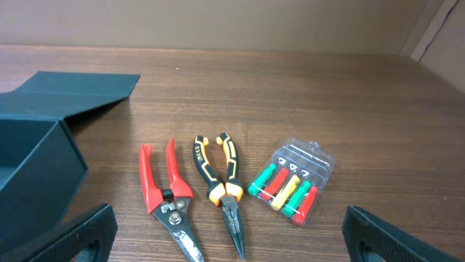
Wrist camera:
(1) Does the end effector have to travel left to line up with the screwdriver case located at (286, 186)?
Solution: No.
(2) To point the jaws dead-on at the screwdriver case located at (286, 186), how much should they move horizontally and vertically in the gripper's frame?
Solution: Right by 65mm and down by 104mm.
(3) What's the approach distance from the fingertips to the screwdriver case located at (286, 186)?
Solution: 153mm.
